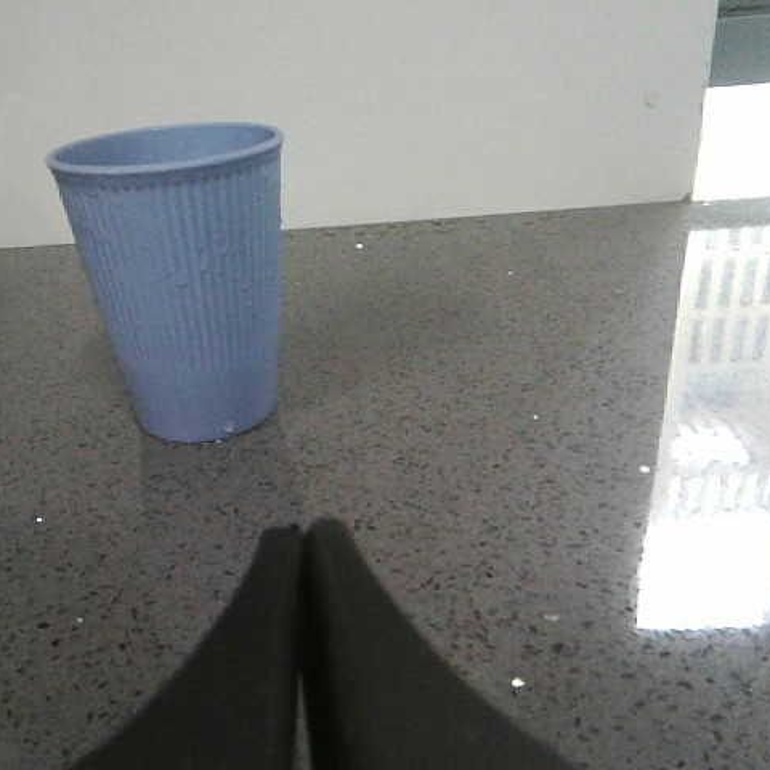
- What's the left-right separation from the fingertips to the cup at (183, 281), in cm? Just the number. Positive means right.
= -4.0
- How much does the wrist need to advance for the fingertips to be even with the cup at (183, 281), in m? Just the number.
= 0.157
